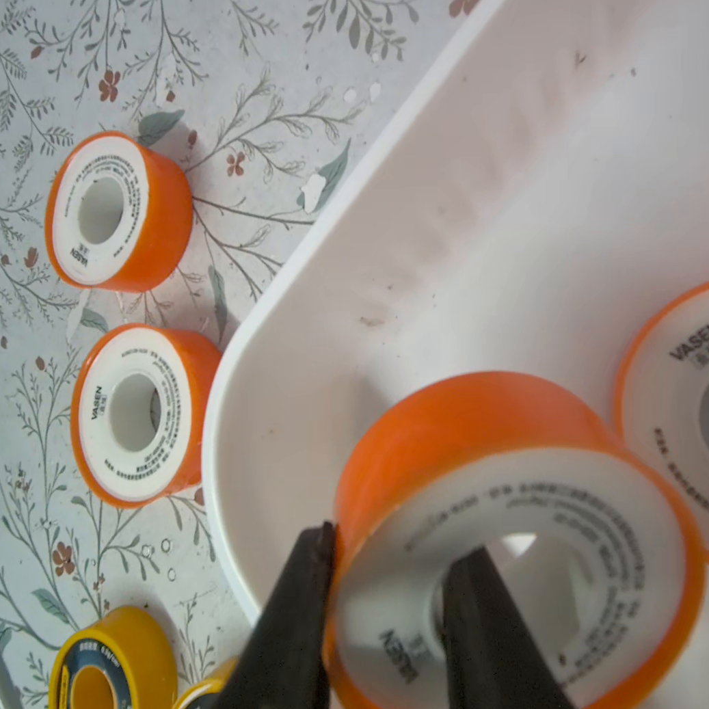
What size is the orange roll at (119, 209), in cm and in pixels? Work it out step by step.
Physical span ≈ 6.8 cm
Edges: (113, 289), (126, 136)
Apparent span = √((126 - 113)² + (289 - 136)²) = 154 px
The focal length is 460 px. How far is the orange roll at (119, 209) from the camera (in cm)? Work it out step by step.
Distance from the camera = focal length · physical span / apparent span = 460 · 6.8 / 154 = 20.3 cm
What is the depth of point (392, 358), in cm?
17.7
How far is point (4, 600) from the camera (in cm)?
24.8
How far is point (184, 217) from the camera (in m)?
0.223
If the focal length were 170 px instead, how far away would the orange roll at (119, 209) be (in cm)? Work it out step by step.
Distance from the camera = focal length · physical span / apparent span = 170 · 6.8 / 154 = 7.5 cm
